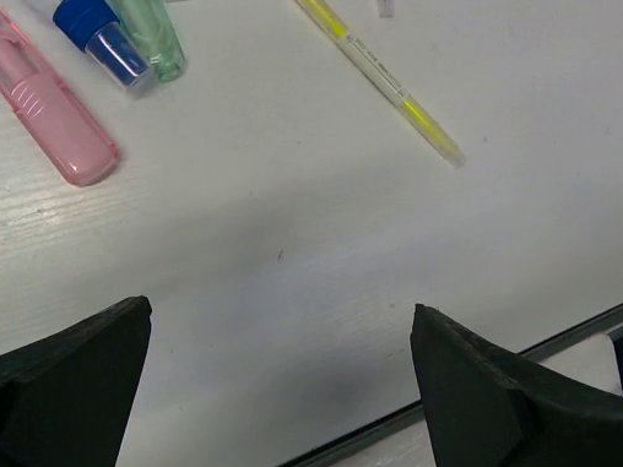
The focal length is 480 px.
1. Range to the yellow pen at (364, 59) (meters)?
0.268 m
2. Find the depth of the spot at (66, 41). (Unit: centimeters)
21.9 cm
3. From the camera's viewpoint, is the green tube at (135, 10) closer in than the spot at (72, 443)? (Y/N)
N
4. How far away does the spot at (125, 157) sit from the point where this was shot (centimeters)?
22.8 cm
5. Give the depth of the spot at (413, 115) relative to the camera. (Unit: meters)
0.279 m
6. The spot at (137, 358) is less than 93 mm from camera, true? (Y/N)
N
